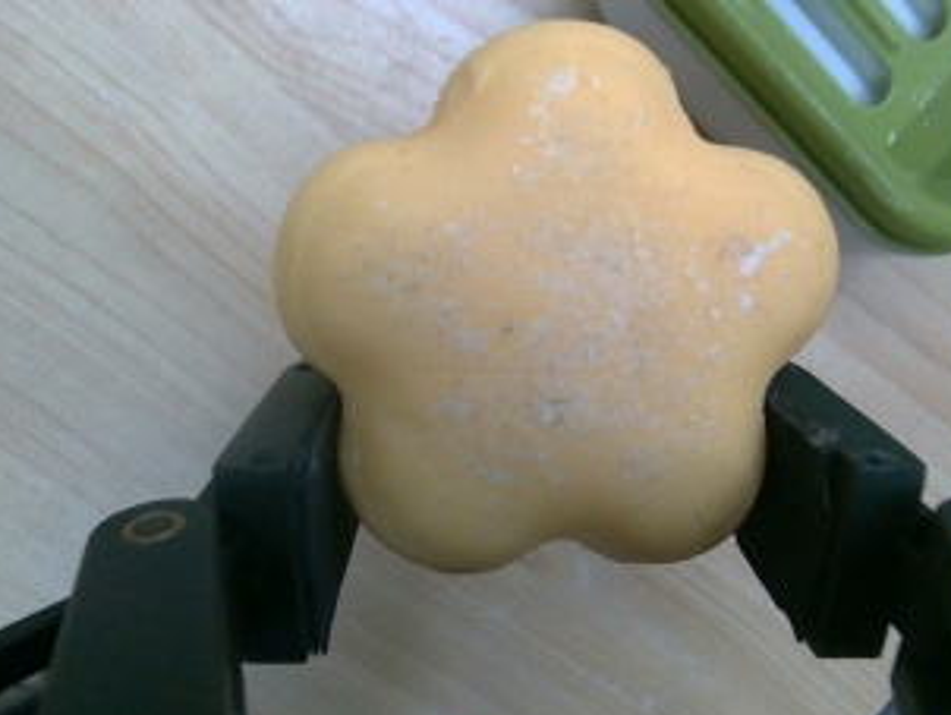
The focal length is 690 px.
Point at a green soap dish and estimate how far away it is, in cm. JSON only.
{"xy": [939, 108], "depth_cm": 13.8}
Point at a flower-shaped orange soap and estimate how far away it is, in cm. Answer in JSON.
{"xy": [558, 300], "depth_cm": 7.1}
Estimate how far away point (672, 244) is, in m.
0.071
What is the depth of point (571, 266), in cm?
7.0
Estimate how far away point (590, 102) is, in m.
0.069
